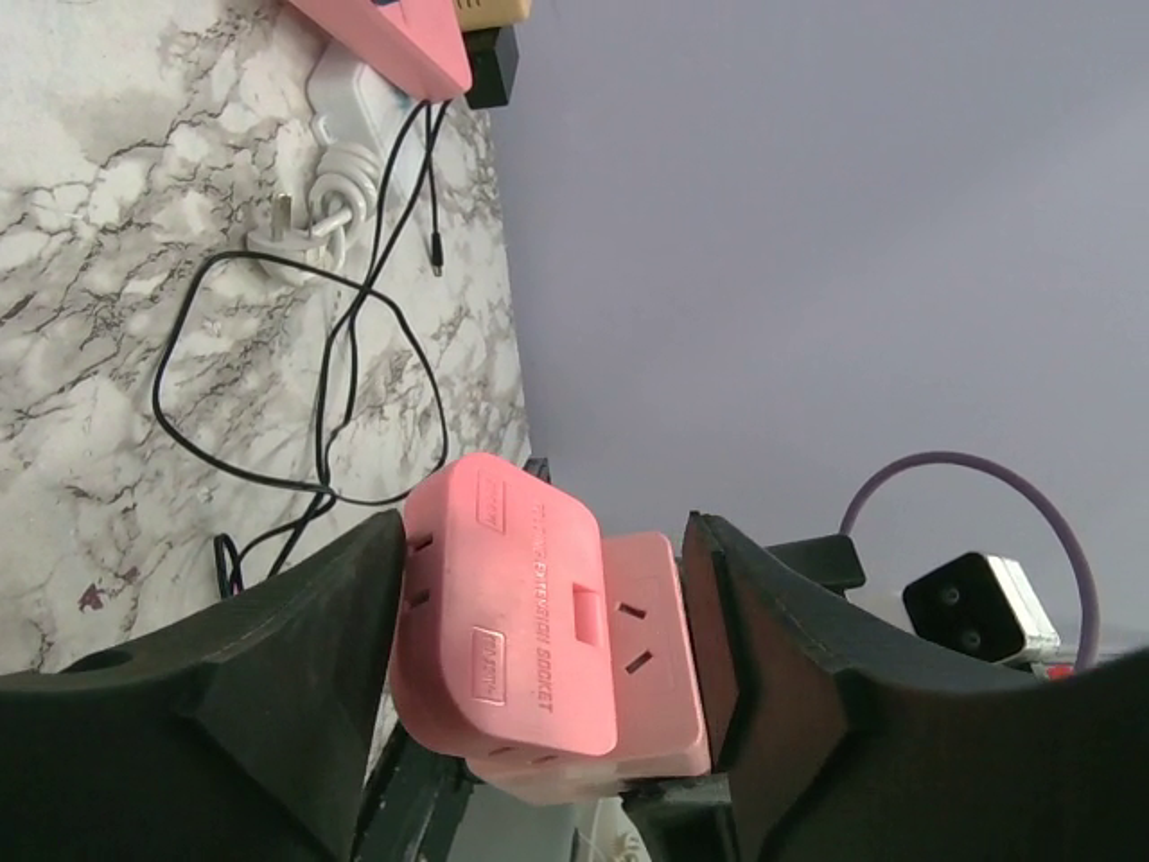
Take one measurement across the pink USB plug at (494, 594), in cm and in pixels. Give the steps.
Real size: about 6.9 cm
Opposite edges: (483, 456), (508, 765)
Apparent size = sqrt((508 - 483)^2 + (765 - 456)^2) = 310 px
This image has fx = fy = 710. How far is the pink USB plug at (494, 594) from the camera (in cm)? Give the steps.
Depth = focal length * real size / apparent size = 710 * 6.9 / 310 = 15.8 cm
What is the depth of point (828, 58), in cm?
66.3
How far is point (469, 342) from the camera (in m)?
0.627
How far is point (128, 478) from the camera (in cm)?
24.3
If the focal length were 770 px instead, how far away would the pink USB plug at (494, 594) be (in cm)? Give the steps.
Depth = focal length * real size / apparent size = 770 * 6.9 / 310 = 17.1 cm
